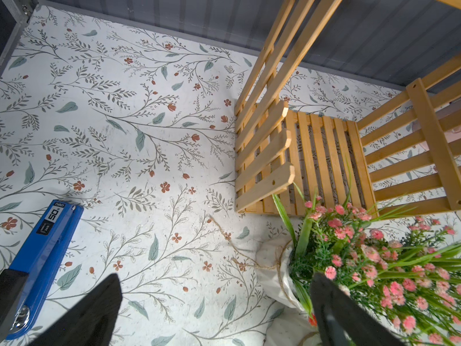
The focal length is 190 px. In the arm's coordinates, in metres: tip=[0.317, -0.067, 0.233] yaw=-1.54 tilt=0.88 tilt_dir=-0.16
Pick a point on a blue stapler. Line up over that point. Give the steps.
Blue stapler: pixel (40, 254)
Spot straight below the gripper: (182, 266)
Error right in the picture ≈ -0.169 m
Error up in the picture ≈ 0.014 m
Picture right, in the arm's axes = (cos(yaw), sin(yaw)) = (cos(-1.54), sin(-1.54)) = (0.031, -1.000)
Picture up, in the arm's axes = (-sin(yaw), cos(yaw)) = (1.000, 0.031)
Move = error right × picture right + error up × picture up = -0.169 × (0.031, -1.000) + 0.014 × (1.000, 0.031) = (0.009, 0.169) m
Goal = tip + move = (0.317, -0.067) + (0.009, 0.169) = (0.326, 0.102) m
Length of the move = √(0.009² + 0.169²) = 0.169 m
Lined up before moving (within 0.02 m)? 0.169 ≥ 0.02, so no
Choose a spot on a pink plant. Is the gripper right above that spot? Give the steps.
Pink plant: pixel (372, 263)
Spot straight below the gripper: (182, 266)
Error right in the picture ≈ 0.168 m
Error up in the picture ≈ 0.006 m
Picture right, in the arm's axes = (cos(yaw), sin(yaw)) = (cos(-1.54), sin(-1.54)) = (0.031, -1.000)
Picture up, in the arm's axes = (-sin(yaw), cos(yaw)) = (1.000, 0.031)
Move = error right × picture right + error up × picture up = 0.168 × (0.031, -1.000) + 0.006 × (1.000, 0.031) = (0.011, -0.168) m
Goal = tip + move = (0.317, -0.067) + (0.011, -0.168) = (0.328, -0.235) m
Length of the move = √(0.011² + (-0.168)²) = 0.168 m
Lined up (within 0.02 m)? 0.168 ≥ 0.02, so no
